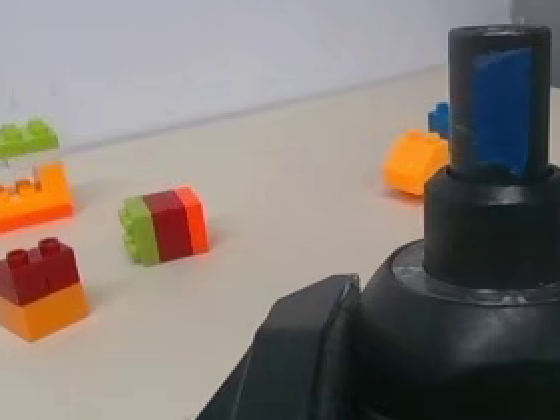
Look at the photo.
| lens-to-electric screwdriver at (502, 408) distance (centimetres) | 7.3 |
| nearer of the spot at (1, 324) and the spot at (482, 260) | spot at (482, 260) |
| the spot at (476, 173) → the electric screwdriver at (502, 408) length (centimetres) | 2.3 |
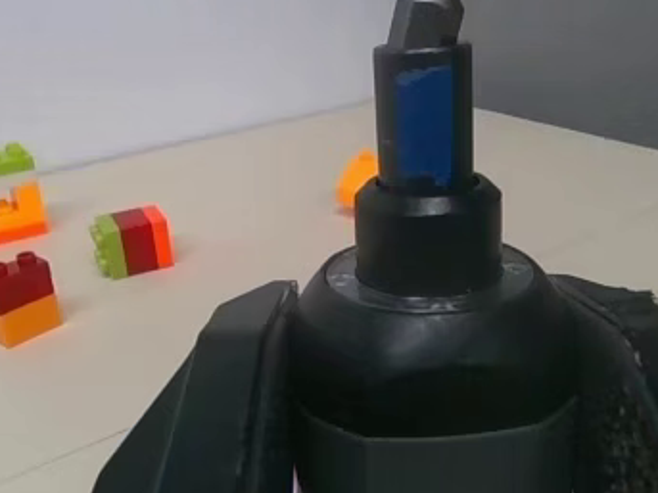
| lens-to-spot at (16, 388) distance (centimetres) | 34.3 |
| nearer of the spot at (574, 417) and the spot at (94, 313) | spot at (574, 417) |
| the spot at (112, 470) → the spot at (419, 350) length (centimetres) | 3.1 |
